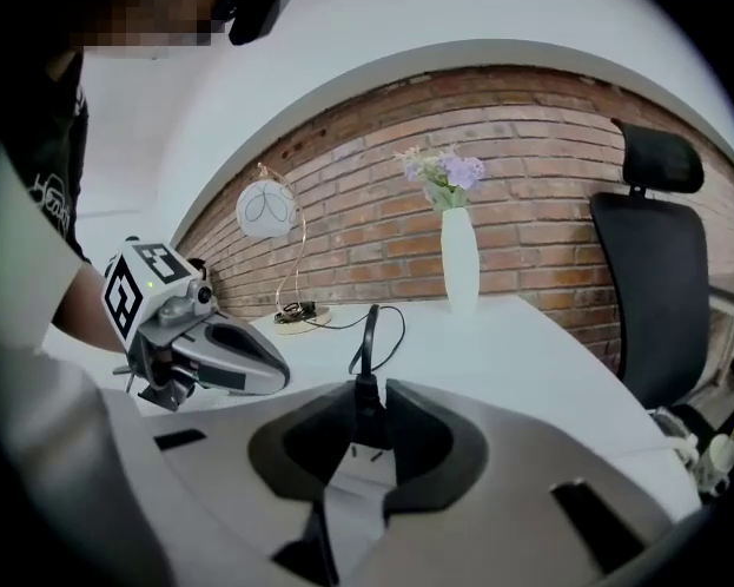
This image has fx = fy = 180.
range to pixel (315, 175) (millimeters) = 563
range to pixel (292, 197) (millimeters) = 362
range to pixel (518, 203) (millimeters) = 349
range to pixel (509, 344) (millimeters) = 203
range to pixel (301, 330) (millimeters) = 397
